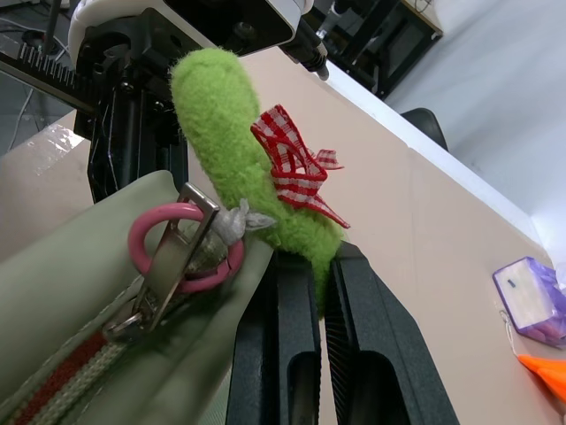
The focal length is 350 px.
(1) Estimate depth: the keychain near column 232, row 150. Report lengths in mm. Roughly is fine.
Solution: Around 75 mm.
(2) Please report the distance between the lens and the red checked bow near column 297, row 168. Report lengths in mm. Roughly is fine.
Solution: Depth: 79 mm.
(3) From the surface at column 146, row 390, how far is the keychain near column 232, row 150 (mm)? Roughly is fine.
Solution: It's about 59 mm.
